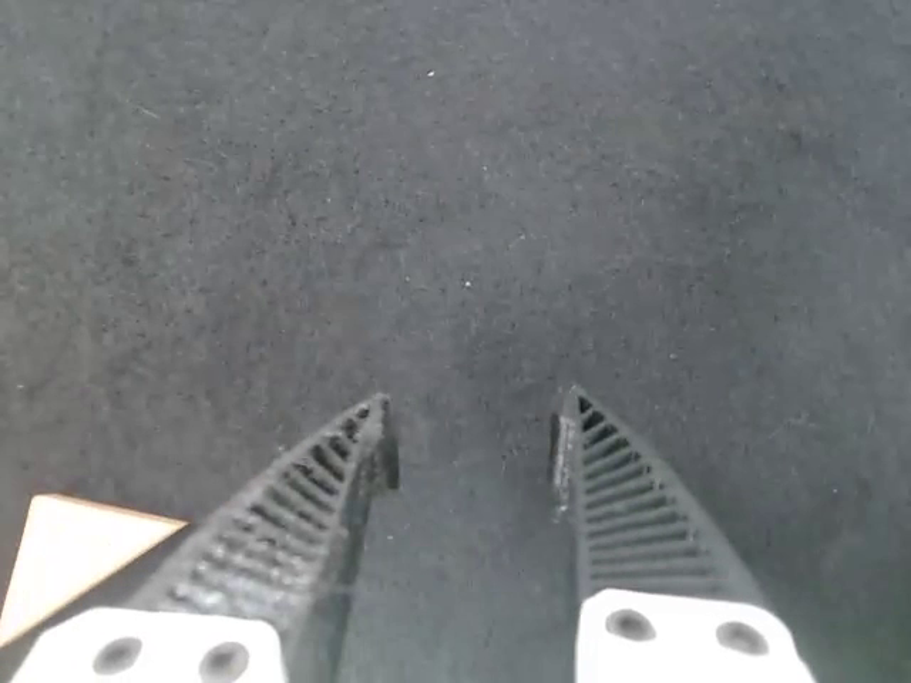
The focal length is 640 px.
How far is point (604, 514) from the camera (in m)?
0.097
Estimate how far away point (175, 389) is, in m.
0.169
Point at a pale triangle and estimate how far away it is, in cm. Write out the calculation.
Pixel: (71, 557)
Endpoints: (34, 496), (93, 585)
Span in pixels = √((93 − 34)² + (585 − 496)²) = 107 px
Actual span ≈ 2.6 cm
Depth = focal length × actual span ÷ span in pixels = 640 × 2.6 ÷ 107 = 15.6 cm
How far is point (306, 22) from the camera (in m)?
0.191
